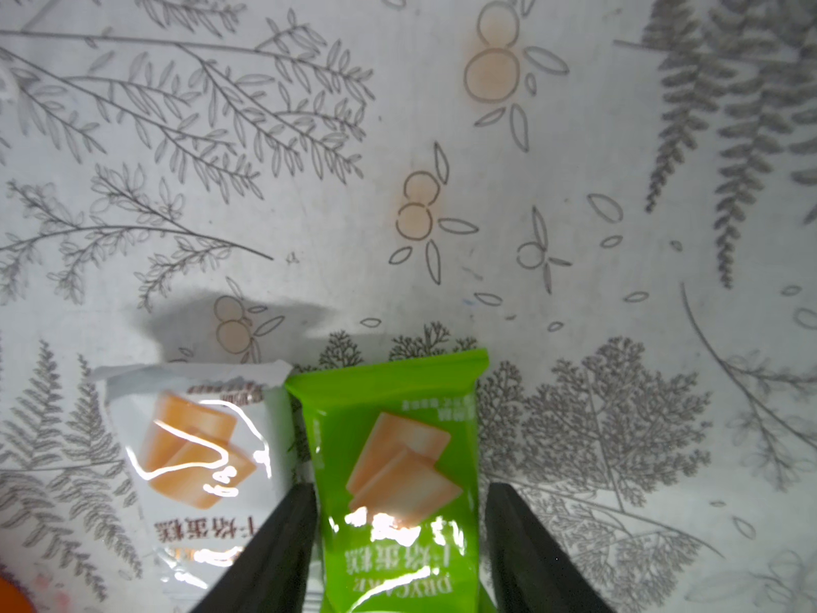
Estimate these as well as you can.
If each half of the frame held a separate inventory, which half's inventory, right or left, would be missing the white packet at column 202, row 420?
right

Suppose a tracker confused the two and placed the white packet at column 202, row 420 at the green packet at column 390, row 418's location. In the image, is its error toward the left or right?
right

